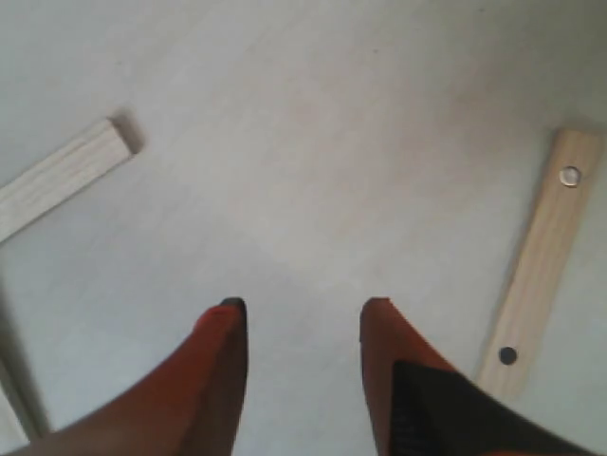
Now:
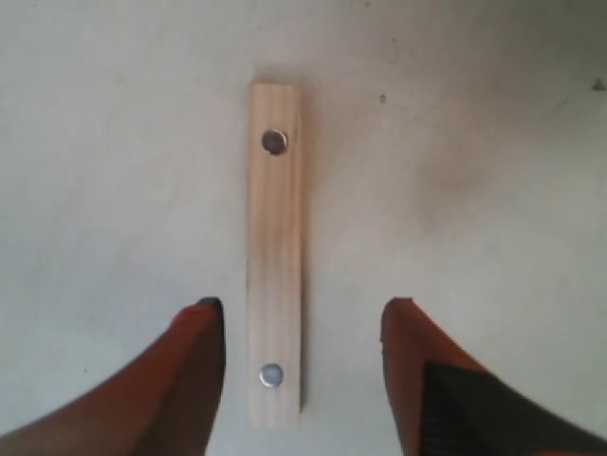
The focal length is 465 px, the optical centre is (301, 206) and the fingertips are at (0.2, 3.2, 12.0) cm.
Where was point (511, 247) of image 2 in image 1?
out of view
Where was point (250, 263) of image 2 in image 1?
[519, 265]
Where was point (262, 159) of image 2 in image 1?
[556, 187]
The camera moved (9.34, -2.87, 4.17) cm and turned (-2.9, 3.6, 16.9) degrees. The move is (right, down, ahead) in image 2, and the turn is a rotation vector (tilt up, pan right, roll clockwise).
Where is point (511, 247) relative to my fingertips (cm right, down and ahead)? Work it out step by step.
In image 1: out of view, so can't triangulate
Estimated depth ≈ 15.9 cm
Right of the camera = (x - centre x) × depth / focal length = (511 - 301) × 15.9 / 465 = 7.2 cm
Down from the camera = (y - centre y) × depth / focal length = (247 - 206) × 15.9 / 465 = 1.4 cm
Offset = (right, down, depth) - fingertips = (7.2, 1.4, 15.9) - (0.2, 3.2, 12.0) = (7.0, -1.8, 3.9) cm
Between the fingers? no
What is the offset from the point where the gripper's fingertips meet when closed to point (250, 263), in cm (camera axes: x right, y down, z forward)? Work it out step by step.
In image 1: (519, 265)
Lens distortion: small
With the camera's turn undone = (519, 265) rotated by (2.9, -3.6, -16.9) degrees = (488, 181)
Shift in x = 488 - 250 = 238 px
Pixels from centre = 488 - 301 = 187 px
Depth = (focal length × move right - pixels from centre × move ahead) / shift = (465 × 9.34 - 187 × 4.17) / 238 = (4343.1 - 779.79) / 238 = 3563.31 / 238 = 15.0 cm
Right of the camera = (x - centre x) × depth / focal length = (250 - 301) × 15.0 / 465 = -1.6 cm
Down from the camera = (y - centre y) × depth / focal length = (263 - 206) × 15.0 / 465 = 1.8 cm
Offset = (right, down, depth) - fingertips = (-1.6, 1.8, 15.0) - (0.2, 3.2, 12.0) = (-1.8, -1.4, 3.0) cm
Between the fingers? no
